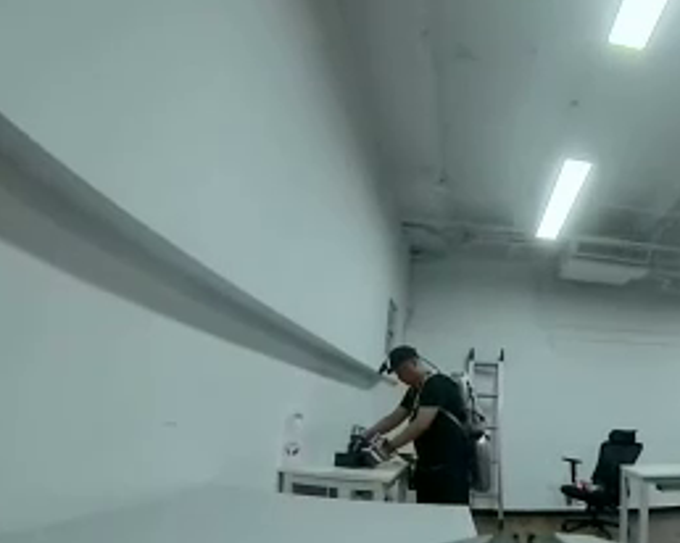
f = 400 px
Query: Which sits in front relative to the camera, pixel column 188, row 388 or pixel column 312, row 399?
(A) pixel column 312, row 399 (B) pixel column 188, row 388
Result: B
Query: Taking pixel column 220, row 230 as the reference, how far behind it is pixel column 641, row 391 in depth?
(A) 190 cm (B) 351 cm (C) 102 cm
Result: A
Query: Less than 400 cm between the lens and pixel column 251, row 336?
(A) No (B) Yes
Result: B
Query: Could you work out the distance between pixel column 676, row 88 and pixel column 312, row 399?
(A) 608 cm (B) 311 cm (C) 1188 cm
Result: B
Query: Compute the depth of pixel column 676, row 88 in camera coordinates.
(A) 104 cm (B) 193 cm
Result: B
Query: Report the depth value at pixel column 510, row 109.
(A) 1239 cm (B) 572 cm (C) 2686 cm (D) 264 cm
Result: D
